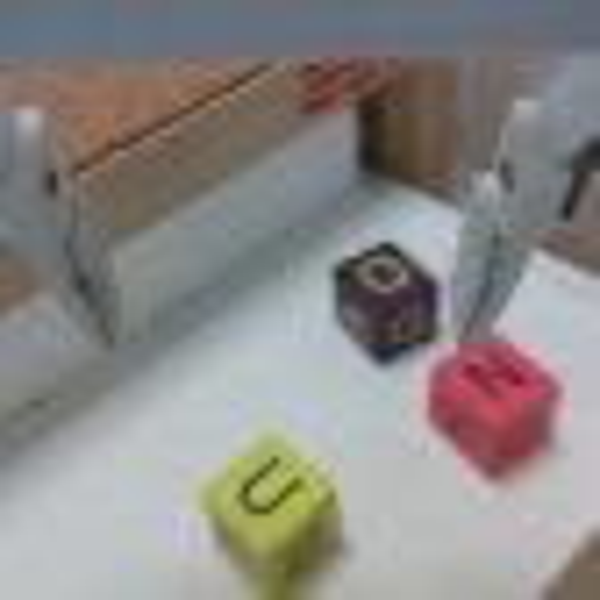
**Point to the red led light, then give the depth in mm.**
no red led light visible

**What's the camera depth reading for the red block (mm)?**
273

